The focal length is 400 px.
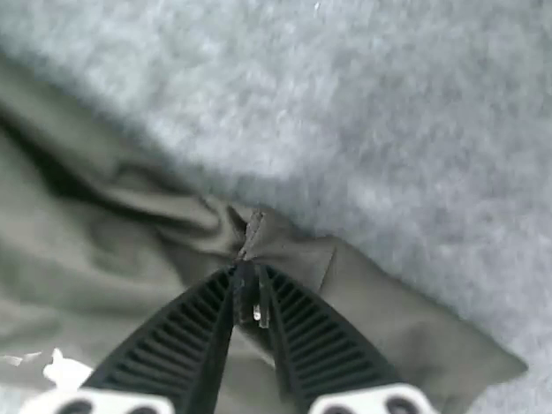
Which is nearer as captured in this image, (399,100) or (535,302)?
(399,100)

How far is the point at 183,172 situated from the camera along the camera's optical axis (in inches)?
5.93

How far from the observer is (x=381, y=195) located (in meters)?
0.16

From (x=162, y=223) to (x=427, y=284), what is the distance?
0.369ft

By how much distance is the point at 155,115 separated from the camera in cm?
14.4

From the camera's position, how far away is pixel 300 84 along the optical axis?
5.41 inches

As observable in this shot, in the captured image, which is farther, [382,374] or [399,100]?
[399,100]

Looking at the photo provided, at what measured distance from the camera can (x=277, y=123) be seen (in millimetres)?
144

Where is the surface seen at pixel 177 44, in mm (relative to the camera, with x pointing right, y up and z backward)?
(-33, 54, -133)

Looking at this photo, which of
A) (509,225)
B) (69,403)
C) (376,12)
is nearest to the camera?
(69,403)

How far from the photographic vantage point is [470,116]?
0.462 ft

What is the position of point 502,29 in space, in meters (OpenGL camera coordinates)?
(0.071, 0.056, -0.128)

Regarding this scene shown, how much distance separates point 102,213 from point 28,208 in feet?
0.08

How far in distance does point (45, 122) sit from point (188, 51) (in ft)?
0.17

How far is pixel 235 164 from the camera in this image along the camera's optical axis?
0.15 m

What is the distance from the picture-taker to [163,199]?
0.15m

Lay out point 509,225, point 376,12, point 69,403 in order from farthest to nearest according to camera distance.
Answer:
1. point 509,225
2. point 376,12
3. point 69,403

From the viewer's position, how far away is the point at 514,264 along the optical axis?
0.17m

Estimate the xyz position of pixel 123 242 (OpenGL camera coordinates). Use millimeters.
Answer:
(-57, -13, -150)

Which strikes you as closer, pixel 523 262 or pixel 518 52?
pixel 518 52

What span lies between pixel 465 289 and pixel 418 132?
0.08 m

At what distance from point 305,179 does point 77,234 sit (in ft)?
0.28

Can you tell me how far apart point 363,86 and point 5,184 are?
128 mm
